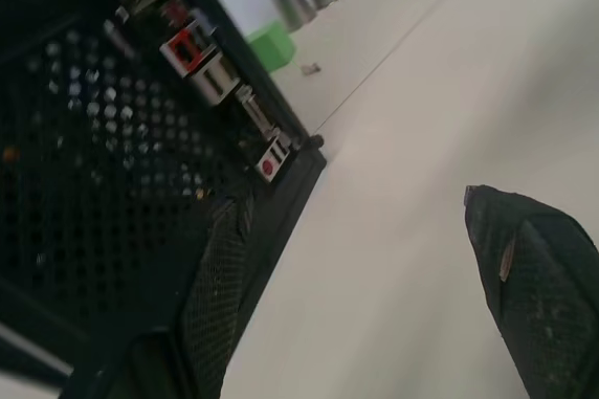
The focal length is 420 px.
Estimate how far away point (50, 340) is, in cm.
14.3
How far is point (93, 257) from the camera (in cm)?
16.1
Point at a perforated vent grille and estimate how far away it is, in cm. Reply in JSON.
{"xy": [211, 310], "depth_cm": 7.2}
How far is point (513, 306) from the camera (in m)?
0.078
